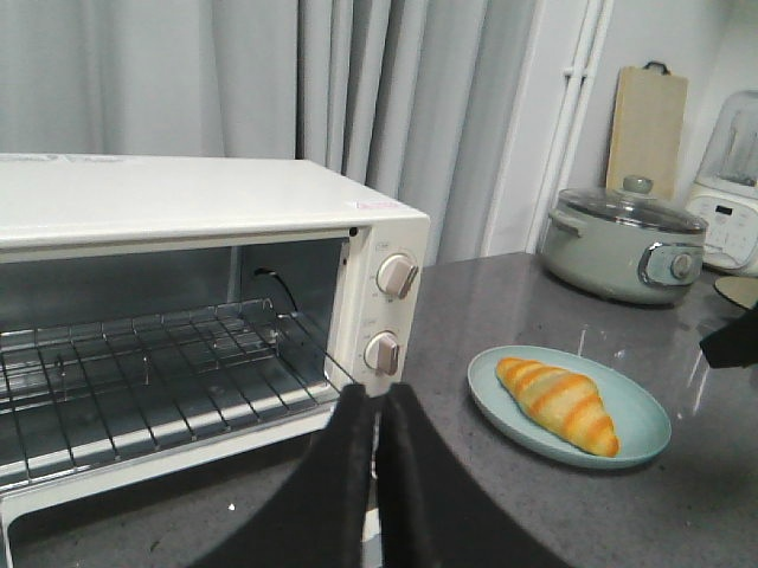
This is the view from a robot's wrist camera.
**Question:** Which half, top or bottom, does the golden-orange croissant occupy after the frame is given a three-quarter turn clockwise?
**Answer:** top

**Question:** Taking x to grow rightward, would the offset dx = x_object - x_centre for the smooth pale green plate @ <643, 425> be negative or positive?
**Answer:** positive

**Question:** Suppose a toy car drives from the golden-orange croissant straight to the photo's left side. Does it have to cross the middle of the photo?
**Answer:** yes

